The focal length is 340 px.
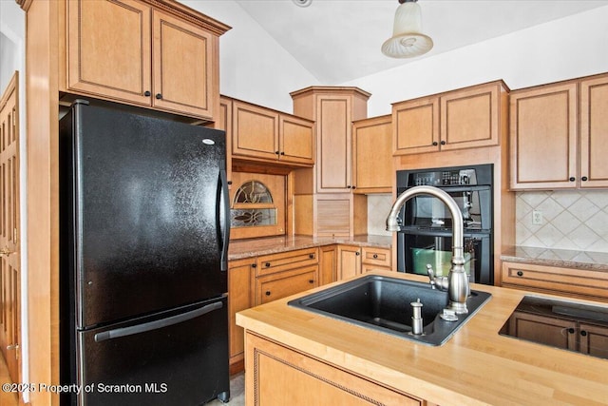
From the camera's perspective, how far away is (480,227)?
2555 mm

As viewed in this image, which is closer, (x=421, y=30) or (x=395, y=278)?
(x=395, y=278)

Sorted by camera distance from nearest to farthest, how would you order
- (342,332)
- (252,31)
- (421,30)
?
(342,332)
(421,30)
(252,31)

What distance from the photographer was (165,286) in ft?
5.71

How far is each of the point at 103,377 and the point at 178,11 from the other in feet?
6.44

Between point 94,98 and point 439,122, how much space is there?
2.44m

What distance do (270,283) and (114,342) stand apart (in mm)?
1255

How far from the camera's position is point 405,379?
718 millimetres

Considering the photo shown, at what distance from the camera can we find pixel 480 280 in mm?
2520

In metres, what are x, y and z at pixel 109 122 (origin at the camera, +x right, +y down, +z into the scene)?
(-0.90, -0.37, 1.57)

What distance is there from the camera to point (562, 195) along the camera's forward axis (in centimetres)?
265

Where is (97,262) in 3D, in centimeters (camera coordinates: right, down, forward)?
(-92, 27, 151)

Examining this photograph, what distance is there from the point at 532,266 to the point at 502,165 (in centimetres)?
75

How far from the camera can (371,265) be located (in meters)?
3.14

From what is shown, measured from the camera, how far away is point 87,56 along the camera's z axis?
1636 mm

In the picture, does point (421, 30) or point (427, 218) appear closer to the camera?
point (421, 30)

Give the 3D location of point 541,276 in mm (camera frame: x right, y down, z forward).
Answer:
(1568, 484, 2242)

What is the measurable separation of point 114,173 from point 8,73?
76.2 inches

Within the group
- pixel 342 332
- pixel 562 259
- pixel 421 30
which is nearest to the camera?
pixel 342 332

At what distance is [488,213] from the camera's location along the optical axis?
2.52 m

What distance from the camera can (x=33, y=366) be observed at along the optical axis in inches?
74.2

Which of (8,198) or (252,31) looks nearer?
(8,198)

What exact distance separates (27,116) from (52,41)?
61cm
